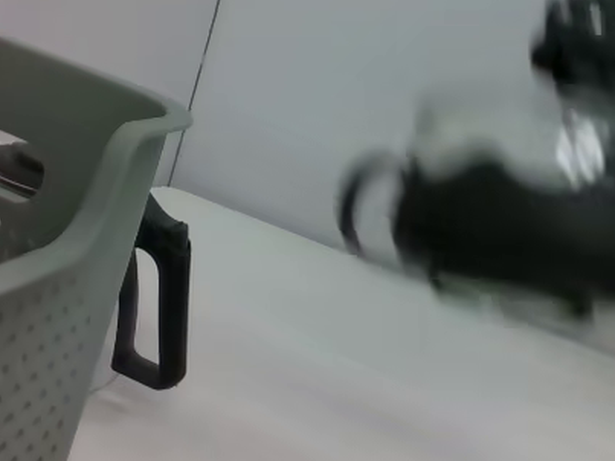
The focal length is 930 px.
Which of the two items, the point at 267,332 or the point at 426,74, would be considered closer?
the point at 267,332

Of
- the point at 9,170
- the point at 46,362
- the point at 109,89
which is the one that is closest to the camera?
the point at 46,362

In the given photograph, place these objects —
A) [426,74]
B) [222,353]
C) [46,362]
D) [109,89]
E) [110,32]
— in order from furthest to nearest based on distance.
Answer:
1. [426,74]
2. [110,32]
3. [222,353]
4. [109,89]
5. [46,362]

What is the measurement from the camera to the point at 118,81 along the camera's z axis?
37.1 centimetres

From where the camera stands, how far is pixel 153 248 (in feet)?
1.61

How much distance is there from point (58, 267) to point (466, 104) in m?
0.68

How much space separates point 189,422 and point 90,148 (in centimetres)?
21.0

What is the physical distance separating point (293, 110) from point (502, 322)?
299 millimetres

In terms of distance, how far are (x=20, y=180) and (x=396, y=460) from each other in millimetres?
271

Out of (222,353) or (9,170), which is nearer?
(9,170)

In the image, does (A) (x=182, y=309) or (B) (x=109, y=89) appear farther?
(A) (x=182, y=309)

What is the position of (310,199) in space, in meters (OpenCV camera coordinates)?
(0.003, -0.033, 0.962)

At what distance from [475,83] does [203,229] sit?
0.30 m

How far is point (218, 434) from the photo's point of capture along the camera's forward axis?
0.53m

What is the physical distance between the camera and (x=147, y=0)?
0.83 metres

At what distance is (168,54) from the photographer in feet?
2.97

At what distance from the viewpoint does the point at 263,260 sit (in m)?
0.84

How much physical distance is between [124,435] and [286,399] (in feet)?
0.41

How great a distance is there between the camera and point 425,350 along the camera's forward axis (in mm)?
750

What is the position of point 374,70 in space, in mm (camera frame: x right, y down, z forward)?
(67, -159, 917)

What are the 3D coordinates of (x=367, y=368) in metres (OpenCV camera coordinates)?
(0.043, 0.100, 0.678)

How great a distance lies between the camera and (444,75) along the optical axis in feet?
2.94

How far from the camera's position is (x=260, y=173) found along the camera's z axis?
0.97 metres
